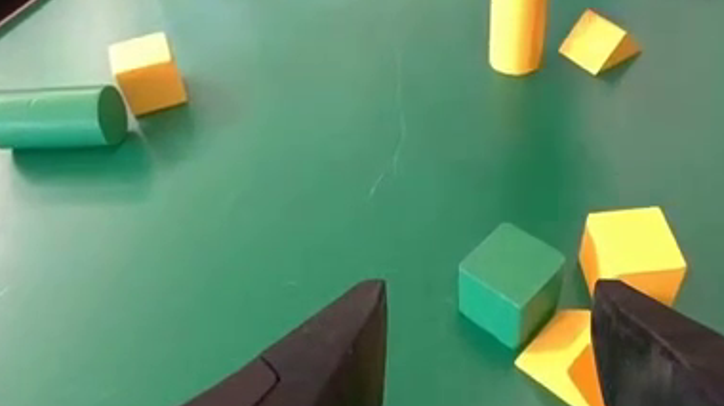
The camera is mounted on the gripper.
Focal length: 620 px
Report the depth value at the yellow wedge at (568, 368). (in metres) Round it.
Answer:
0.21 m
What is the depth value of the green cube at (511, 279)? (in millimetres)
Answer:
224 mm
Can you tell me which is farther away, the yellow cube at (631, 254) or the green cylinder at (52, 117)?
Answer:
the green cylinder
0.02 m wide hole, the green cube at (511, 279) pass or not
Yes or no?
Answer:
no
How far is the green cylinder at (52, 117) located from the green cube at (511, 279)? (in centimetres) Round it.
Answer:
25 cm
